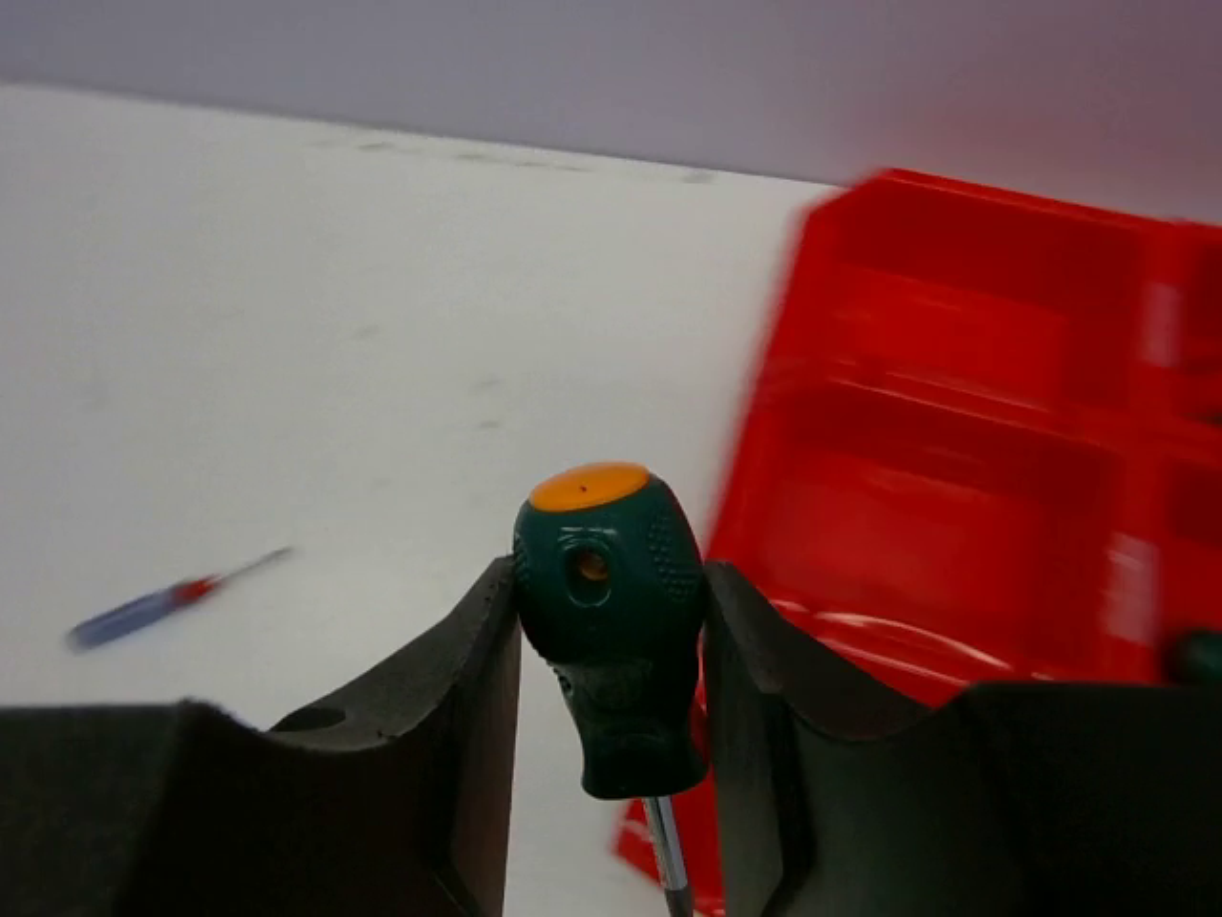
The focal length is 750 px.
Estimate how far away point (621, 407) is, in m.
0.448
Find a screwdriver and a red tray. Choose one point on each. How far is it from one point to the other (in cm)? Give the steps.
Screwdriver: at (155, 606), depth ≈ 42.0 cm
Red tray: at (974, 488), depth ≈ 40.4 cm
Offset in the image plane ≈ 45.9 cm
Depth offset = 42.0 - 40.4 = 1.6 cm
Total distance = sqrt(offset in the image plane^2 + depth offset^2) = sqrt(45.9^2 + 1.6^2) = 45.9 cm
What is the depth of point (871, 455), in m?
0.410
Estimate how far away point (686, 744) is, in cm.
13.1
